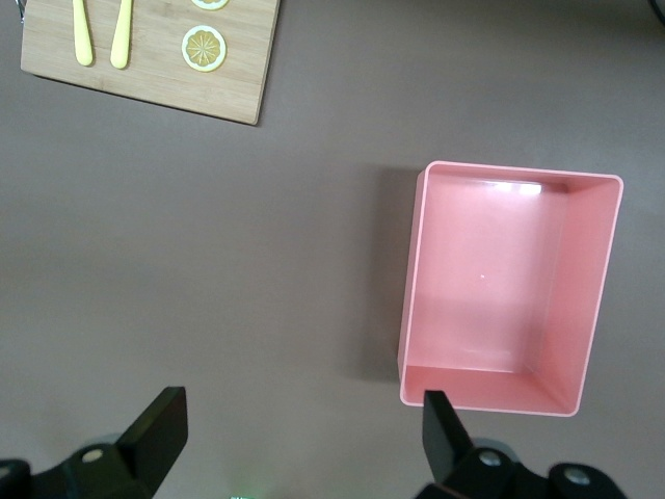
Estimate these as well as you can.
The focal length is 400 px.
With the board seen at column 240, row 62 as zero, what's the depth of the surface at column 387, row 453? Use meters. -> 0.114
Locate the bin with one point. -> column 413, row 282
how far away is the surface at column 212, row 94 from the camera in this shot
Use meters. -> 0.557
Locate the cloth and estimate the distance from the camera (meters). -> not found
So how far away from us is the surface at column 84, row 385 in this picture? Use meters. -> 0.651
